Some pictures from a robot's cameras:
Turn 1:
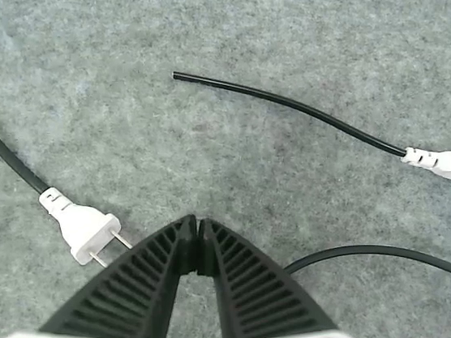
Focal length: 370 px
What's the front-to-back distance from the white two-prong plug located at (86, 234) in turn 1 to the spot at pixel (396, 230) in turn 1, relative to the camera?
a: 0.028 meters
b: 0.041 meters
a: 0.028 meters
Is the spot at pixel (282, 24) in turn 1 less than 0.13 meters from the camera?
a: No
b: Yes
a: No
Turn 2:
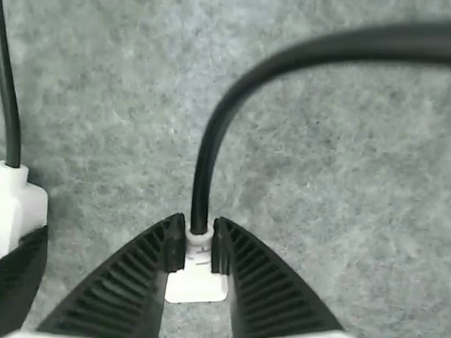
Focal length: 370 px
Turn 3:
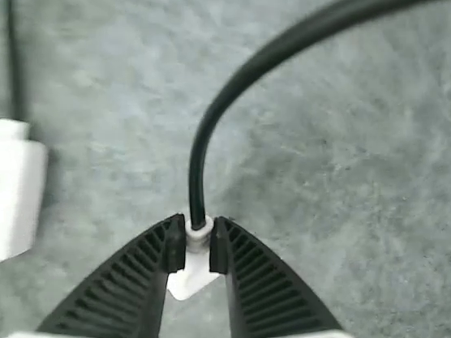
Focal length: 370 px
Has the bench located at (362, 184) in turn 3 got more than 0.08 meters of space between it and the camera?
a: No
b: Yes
b: Yes
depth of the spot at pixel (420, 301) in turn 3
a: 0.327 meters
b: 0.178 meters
b: 0.178 meters
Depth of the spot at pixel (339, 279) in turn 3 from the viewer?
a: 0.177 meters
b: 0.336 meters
a: 0.177 meters
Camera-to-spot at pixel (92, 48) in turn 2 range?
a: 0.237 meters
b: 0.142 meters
b: 0.142 meters
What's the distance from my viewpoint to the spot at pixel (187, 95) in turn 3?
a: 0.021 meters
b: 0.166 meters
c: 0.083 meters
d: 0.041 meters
b: 0.166 meters
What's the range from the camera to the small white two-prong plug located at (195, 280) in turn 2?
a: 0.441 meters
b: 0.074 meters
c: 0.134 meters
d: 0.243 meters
c: 0.134 meters
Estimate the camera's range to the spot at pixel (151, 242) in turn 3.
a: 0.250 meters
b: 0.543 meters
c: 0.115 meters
c: 0.115 meters
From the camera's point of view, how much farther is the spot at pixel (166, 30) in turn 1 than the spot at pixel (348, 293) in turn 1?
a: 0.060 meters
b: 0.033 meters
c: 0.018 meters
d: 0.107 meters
b: 0.033 meters
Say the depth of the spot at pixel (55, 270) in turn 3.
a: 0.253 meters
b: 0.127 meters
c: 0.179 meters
c: 0.179 meters
